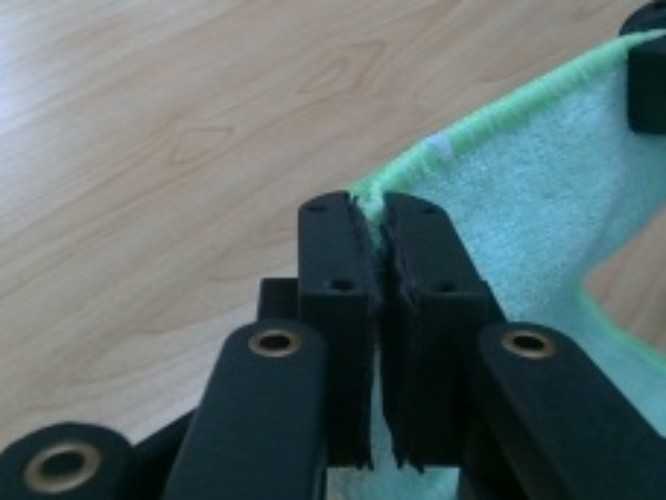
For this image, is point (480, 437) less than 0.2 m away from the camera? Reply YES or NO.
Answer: YES.
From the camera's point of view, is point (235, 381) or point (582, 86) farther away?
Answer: Point (582, 86).
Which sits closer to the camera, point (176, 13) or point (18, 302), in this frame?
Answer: Point (18, 302).
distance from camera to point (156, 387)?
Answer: 0.184 m.
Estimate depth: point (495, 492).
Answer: 0.073 m.
